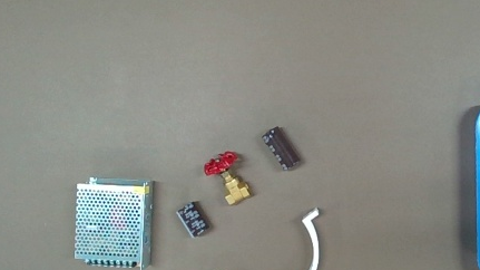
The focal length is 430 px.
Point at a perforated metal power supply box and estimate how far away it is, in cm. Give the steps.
Location: (115, 206)
Edge pixels: (111, 266), (115, 179)
Apparent size = sqrt((115 - 111)**2 + (266 - 179)**2) = 87 px
True size ~ 12.5 cm
Depth = focal length * true size / apparent size = 430 * 12.5 / 87 = 61.8 cm
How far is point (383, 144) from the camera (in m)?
0.65
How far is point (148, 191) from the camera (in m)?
0.63
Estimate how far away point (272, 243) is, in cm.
65.3
